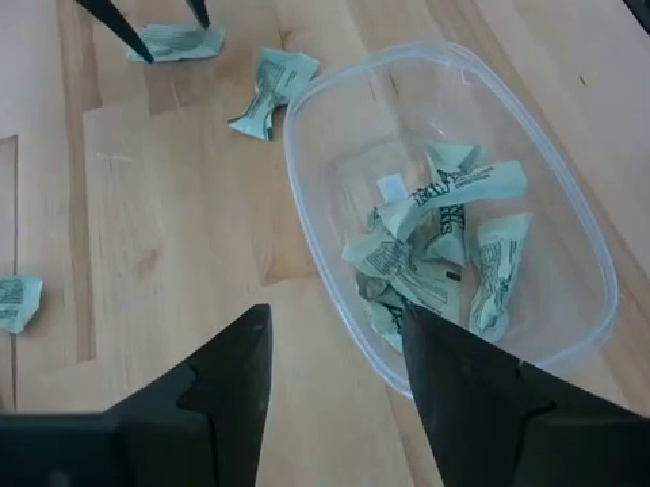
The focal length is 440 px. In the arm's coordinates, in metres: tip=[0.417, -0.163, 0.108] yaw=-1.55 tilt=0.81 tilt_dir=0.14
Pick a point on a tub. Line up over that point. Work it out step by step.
Tub: pixel (578, 232)
Going straight down, the gripper lands at: (349, 383)
Error right in the image ≈ 0.107 m
Error up in the image ≈ 0.063 m
Image right, in the arm's axes = (cos(yaw), sin(yaw)) = (cos(-1.55), sin(-1.55)) = (0.021, -1.000)
Image up, in the arm's axes = (-sin(yaw), cos(yaw)) = (1.000, 0.021)
Move = error right × image right + error up × image up = 0.107 × (0.021, -1.000) + 0.063 × (1.000, 0.021) = (0.065, -0.106) m
Goal = tip + move = (0.417, -0.163) + (0.065, -0.106) = (0.482, -0.269) m
Length of the move = √(0.065² + (-0.106)²) = 0.124 m
Lined up already (within 0.02 m)? 0.124 ≥ 0.02, so no
